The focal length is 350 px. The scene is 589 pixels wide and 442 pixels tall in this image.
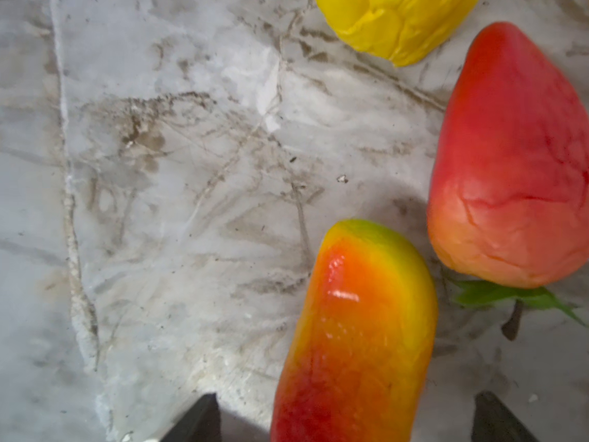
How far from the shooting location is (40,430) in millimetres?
157

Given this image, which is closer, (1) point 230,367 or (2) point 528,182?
(2) point 528,182

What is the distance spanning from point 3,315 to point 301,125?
144mm

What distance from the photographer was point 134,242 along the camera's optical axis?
0.155 metres

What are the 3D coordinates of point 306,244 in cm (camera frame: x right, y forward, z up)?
(0.6, 13.8, -0.9)

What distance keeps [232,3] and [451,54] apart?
0.313 feet

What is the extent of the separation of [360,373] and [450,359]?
0.052 m

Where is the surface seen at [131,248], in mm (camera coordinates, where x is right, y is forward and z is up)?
(-65, 155, -10)

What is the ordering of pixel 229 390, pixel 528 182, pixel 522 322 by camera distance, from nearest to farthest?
1. pixel 528 182
2. pixel 522 322
3. pixel 229 390

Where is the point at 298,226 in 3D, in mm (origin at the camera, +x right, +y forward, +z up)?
(2, 140, -2)

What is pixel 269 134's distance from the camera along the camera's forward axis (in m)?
0.146

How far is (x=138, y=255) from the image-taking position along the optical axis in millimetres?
154

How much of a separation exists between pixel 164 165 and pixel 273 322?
76 millimetres

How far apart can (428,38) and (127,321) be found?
6.05 inches

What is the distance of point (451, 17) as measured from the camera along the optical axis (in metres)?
0.106

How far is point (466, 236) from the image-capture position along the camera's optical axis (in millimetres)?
85

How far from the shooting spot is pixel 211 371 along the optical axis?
5.62 inches

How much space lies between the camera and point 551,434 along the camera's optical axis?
0.112m

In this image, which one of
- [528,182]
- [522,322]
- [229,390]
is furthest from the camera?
[229,390]

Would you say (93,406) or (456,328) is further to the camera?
(93,406)

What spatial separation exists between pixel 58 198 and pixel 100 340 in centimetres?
5.9

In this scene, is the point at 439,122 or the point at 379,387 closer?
the point at 379,387

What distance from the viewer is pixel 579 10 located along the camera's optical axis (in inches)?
4.73
